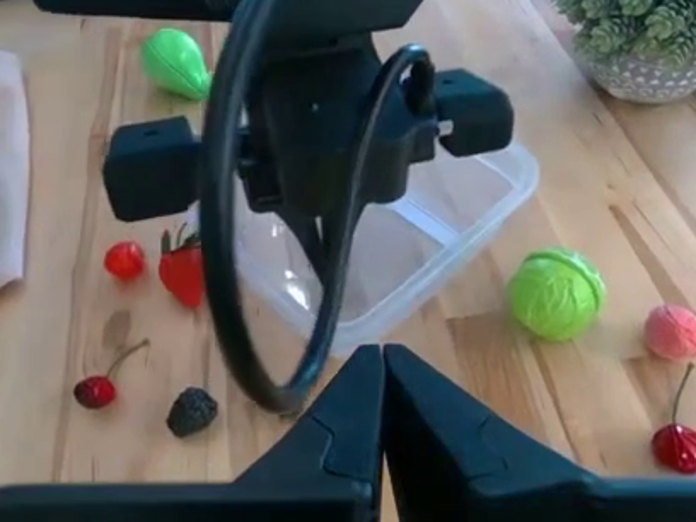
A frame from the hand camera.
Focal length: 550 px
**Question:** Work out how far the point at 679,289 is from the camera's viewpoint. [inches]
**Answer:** 13.5 in.

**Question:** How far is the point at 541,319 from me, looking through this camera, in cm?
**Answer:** 30.6 cm.

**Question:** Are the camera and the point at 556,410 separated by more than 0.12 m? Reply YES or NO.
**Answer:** YES.

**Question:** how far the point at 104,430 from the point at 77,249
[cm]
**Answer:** 13.6 cm.

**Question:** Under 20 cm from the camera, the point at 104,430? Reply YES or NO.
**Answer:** NO.

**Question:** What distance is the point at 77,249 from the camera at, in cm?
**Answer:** 37.1 cm.

